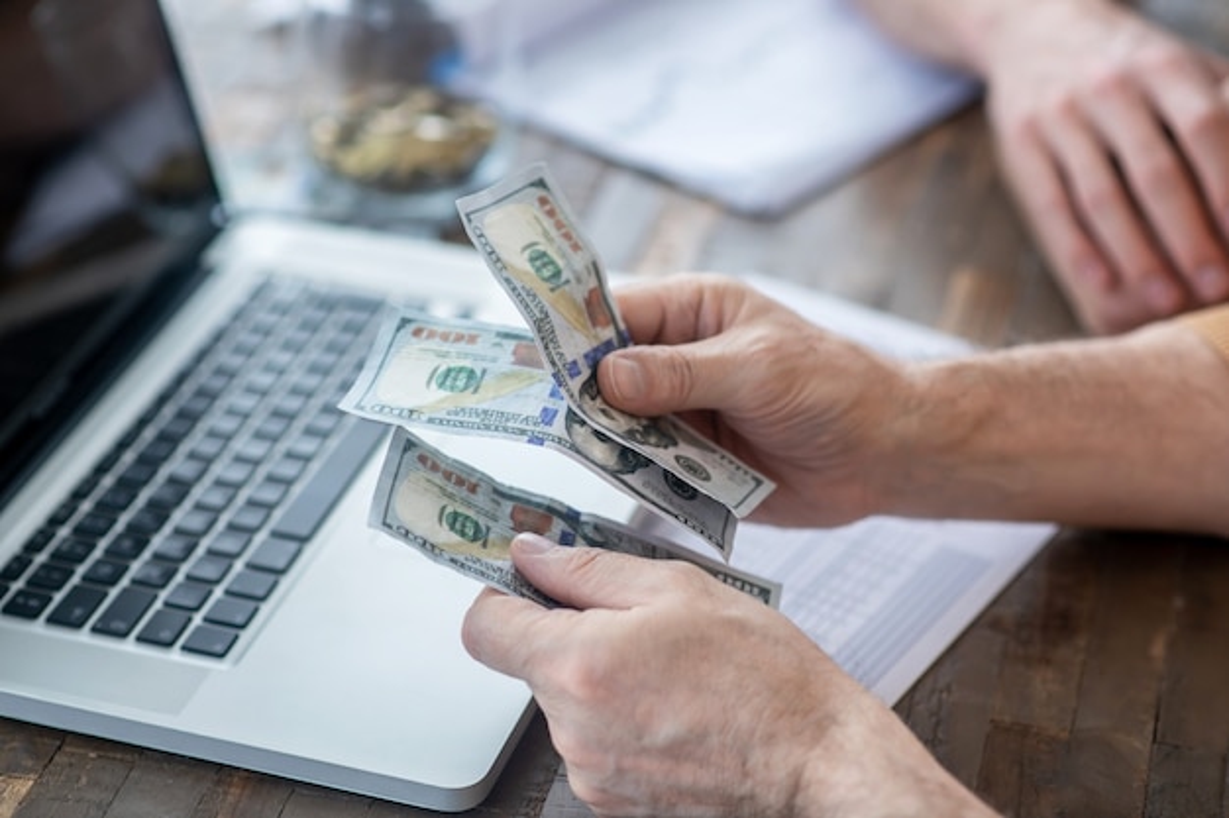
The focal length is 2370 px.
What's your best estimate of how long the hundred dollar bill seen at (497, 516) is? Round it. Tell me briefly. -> The length of the hundred dollar bill seen at (497, 516) is about 14 cm.
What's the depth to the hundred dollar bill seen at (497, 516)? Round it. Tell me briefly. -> Measured from the camera, the hundred dollar bill seen at (497, 516) is 81 cm away.
